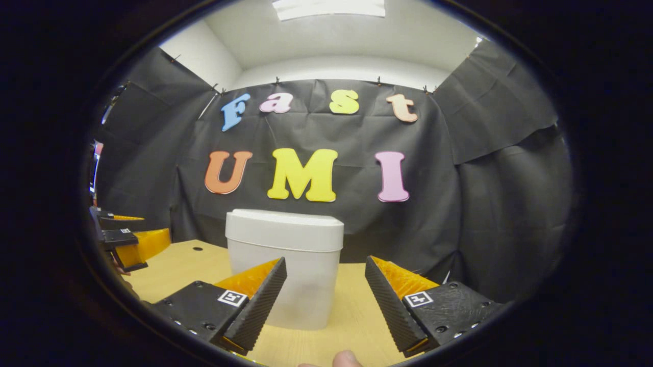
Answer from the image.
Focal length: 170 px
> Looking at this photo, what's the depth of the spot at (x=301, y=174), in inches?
Roughly 31.5 in
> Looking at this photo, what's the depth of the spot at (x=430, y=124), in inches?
Roughly 31.0 in
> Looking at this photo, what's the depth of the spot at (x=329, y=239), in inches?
Roughly 9.4 in
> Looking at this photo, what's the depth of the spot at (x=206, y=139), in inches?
Roughly 32.8 in
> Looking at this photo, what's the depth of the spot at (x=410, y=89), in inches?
Roughly 33.9 in
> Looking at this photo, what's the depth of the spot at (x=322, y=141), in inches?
Roughly 33.0 in
